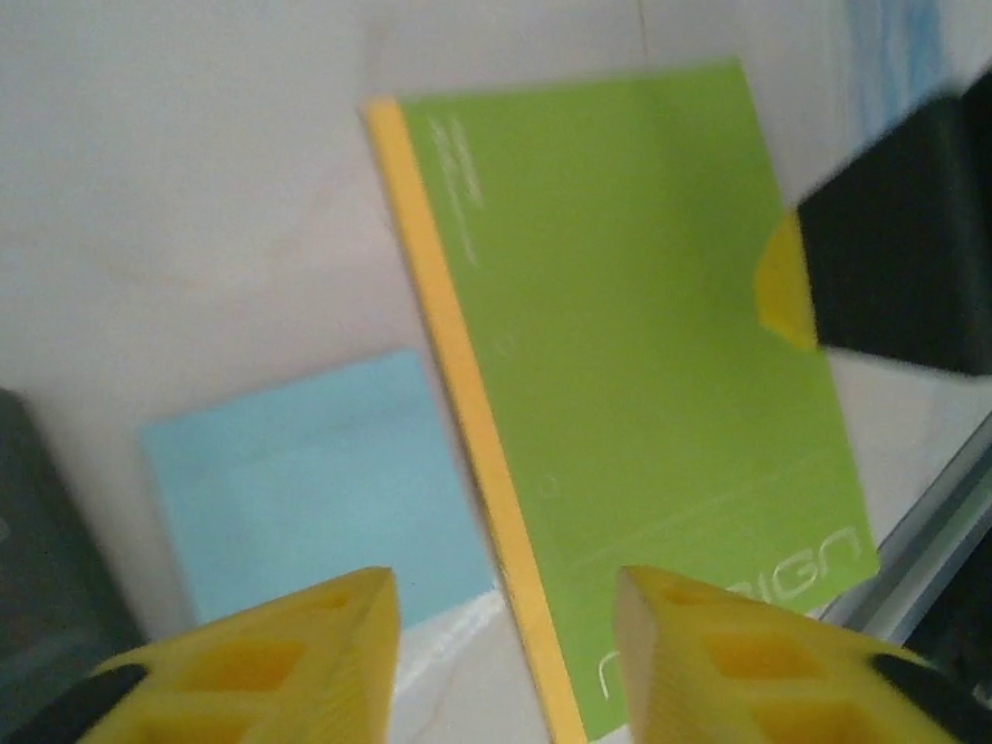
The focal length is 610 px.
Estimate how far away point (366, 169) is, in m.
0.185
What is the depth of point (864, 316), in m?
0.135
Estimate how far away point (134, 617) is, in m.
0.150
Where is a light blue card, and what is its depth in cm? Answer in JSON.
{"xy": [307, 481], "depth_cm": 16.7}
